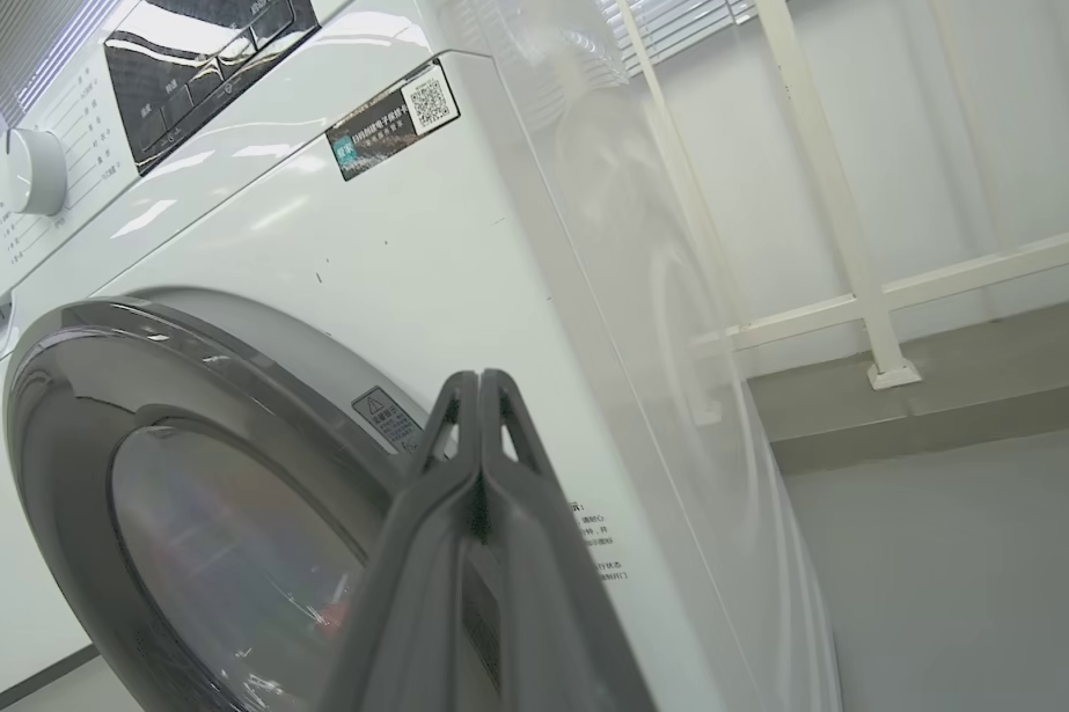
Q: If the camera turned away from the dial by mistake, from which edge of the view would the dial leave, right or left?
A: left
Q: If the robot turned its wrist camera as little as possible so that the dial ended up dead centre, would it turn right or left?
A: left
